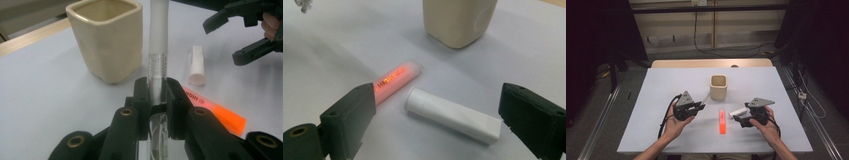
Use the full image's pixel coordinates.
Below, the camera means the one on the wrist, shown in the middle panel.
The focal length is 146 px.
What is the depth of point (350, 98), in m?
0.07
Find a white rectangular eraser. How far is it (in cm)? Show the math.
Location: (453, 115)
Opposite edges: (407, 98), (499, 134)
Span in the image = √((499 − 407)² + (134 − 98)²) = 99 px
Real span ≈ 8.6 cm
Depth = focal length × real span / span in the image = 146 × 8.6 / 99 = 12.7 cm
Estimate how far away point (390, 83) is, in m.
0.16
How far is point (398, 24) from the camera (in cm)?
26.1
